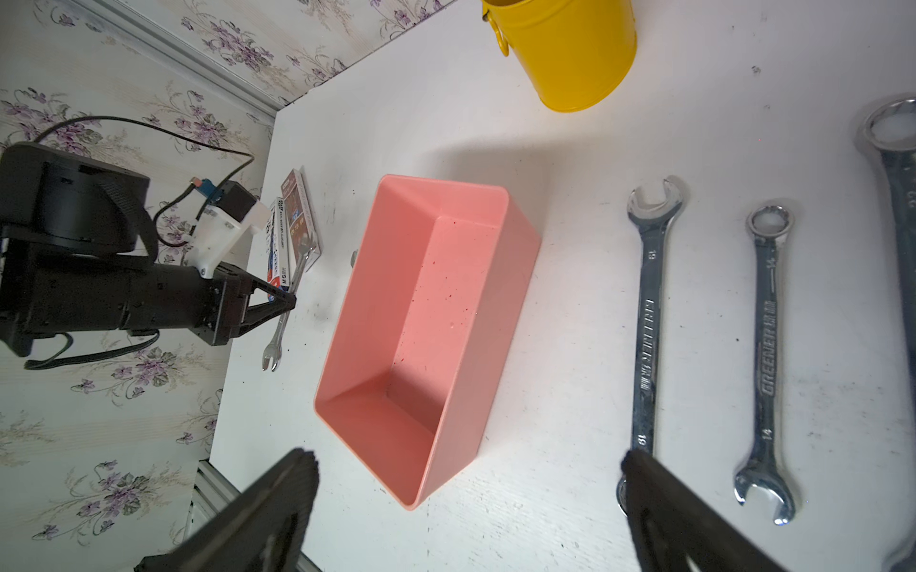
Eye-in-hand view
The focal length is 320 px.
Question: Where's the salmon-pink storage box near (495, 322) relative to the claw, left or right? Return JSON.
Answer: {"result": "right"}

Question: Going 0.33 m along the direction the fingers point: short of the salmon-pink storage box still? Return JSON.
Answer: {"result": false}

